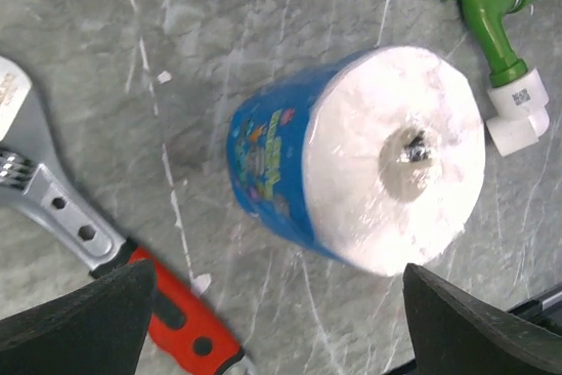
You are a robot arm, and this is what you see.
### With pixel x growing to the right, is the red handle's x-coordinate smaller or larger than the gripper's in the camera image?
Smaller

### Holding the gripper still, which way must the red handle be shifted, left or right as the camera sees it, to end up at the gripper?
Right

